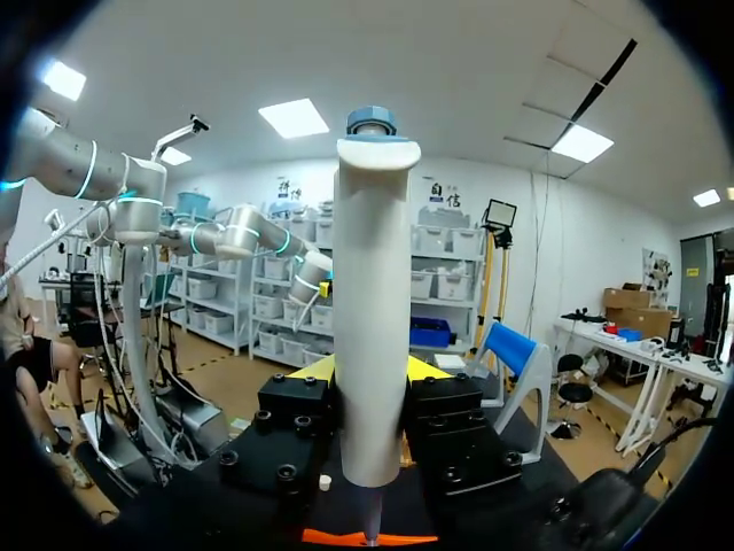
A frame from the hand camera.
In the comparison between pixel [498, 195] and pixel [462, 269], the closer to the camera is pixel [462, 269].
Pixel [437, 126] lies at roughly 2.07 m from the camera.
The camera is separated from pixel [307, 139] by 2.54 m.
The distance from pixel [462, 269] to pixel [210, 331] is 3.13 m.
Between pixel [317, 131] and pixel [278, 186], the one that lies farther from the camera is pixel [278, 186].
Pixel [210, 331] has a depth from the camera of 2.65 m.
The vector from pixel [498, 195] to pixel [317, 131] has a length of 2.22 m.
